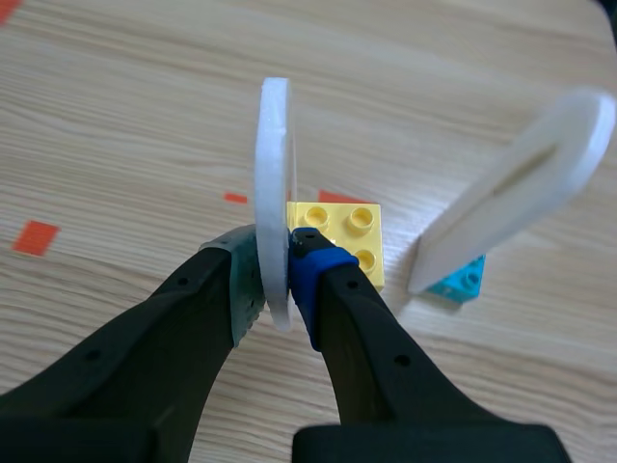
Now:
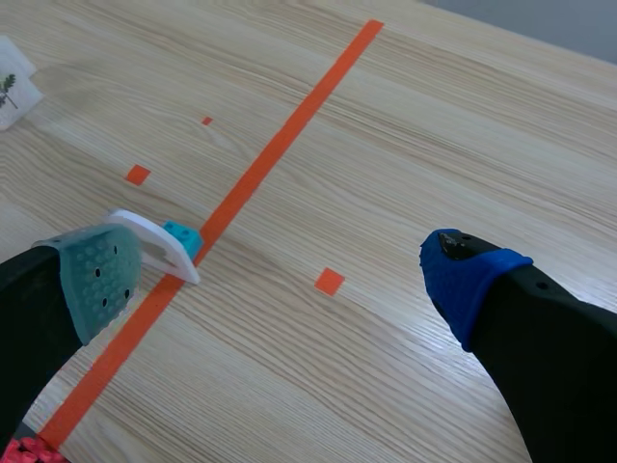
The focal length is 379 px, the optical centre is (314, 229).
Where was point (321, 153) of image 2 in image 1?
[8, 75]
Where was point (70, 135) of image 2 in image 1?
out of view
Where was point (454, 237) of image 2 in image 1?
on the gripper
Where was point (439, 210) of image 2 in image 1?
[182, 117]
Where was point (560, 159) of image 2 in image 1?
[322, 36]
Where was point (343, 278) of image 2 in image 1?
[55, 229]
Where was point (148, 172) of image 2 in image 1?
out of view
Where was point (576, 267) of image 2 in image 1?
[351, 147]
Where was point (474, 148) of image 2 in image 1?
[221, 38]
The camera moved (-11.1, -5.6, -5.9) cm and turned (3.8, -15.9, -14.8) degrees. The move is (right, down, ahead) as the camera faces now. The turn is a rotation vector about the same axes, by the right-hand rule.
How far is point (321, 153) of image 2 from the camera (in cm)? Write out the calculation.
Match in image 1: (8, 75)
Lens distortion: small
With the camera's turn undone = (8, 75) rotated by (-3.8, 15.9, 14.8) degrees = (193, 74)
Shift in x = 193 - 321 = -128 px
Pixels from centre = 193 - 314 = -121 px
Depth = (focal length × move right - pixels from centre × move ahead) / shift = (379 × (-11.1) - (-121) × (-5.9)) / (-128) = (-4206.9 - 713.9) / (-128) = -4920.8 / (-128) = 38.4 cm
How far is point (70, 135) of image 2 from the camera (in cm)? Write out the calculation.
Match in image 1: out of view, so can't triangulate
Estimated depth ≈ 38.9 cm
